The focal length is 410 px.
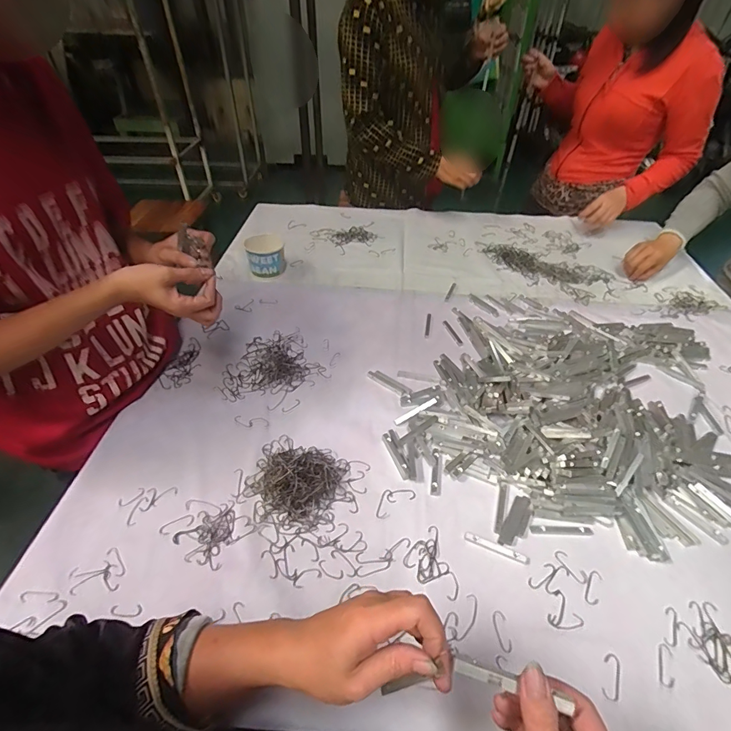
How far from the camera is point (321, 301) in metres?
0.914

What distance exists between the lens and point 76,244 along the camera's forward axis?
0.556m

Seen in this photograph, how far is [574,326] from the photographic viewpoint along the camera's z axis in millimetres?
855

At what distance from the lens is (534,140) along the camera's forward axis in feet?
5.753

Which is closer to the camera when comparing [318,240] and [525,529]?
[525,529]

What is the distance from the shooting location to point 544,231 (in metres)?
1.210

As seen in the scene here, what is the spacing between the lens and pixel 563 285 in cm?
98.3

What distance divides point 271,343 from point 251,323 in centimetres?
8.5

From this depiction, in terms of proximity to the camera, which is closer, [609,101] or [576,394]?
[576,394]

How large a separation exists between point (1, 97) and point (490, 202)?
130.5 cm

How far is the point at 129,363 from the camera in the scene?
2.104 ft

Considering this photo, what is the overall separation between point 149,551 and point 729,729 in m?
0.644

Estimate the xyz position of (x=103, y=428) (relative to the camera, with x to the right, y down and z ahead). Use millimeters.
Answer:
(-421, 101, 654)

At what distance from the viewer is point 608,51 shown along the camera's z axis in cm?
114.3

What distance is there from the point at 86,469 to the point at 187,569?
235 millimetres

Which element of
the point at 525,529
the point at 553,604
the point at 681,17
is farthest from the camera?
the point at 681,17

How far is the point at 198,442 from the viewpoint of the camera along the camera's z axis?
63.3 cm

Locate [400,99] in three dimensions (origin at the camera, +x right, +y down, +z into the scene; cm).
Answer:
(10.0, -75.3, 116.4)

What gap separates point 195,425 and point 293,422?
0.158 m

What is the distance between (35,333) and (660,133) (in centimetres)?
150.7

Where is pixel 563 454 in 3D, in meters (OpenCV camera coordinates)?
(0.279, 0.125, 0.570)

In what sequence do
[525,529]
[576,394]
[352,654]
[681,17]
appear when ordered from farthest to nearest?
[681,17] → [576,394] → [525,529] → [352,654]

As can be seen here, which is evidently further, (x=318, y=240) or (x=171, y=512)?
(x=318, y=240)
